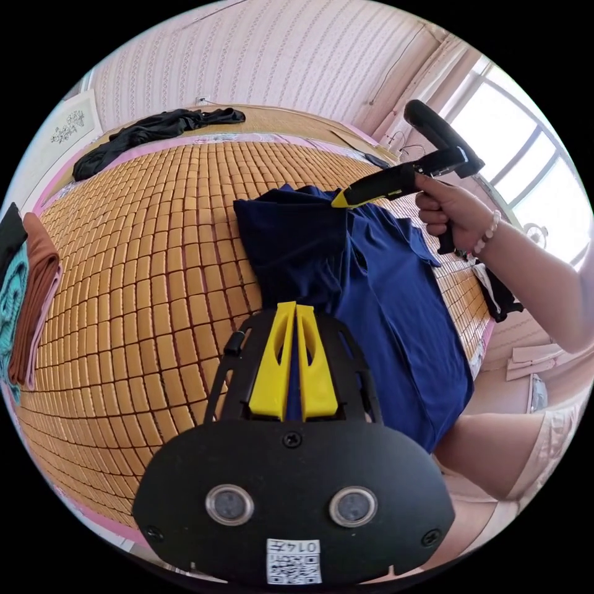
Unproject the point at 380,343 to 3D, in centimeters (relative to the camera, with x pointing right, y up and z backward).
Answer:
(14.4, -7.3, -28.2)

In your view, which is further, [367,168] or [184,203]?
[367,168]

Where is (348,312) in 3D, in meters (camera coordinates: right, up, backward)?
(0.085, -0.016, -0.290)

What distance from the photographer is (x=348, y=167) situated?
23.14 inches

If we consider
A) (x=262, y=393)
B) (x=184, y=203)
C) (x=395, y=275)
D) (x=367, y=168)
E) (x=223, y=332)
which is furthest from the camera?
(x=367, y=168)

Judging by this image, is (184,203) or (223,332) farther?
(184,203)

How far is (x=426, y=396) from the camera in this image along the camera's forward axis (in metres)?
0.264

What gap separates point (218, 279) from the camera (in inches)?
9.81

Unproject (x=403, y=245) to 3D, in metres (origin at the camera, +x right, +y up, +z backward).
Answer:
(0.300, 0.161, -0.428)

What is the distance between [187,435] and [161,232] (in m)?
0.339

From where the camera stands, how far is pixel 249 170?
1.267ft

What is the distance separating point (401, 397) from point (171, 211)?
1.832 ft

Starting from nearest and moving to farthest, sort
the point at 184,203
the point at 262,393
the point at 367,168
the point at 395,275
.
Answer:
the point at 262,393 < the point at 184,203 < the point at 395,275 < the point at 367,168

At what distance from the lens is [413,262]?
16.09 inches

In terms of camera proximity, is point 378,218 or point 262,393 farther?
point 378,218

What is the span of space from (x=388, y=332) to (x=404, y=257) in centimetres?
23.8

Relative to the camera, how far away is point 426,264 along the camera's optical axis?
418 millimetres

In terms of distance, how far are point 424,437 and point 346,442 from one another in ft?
1.188

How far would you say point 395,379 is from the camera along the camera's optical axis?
262mm

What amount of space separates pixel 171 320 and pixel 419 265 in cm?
57.2

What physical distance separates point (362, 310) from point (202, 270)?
27.9 centimetres

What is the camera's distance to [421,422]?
231 mm

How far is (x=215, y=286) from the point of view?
24.3 cm
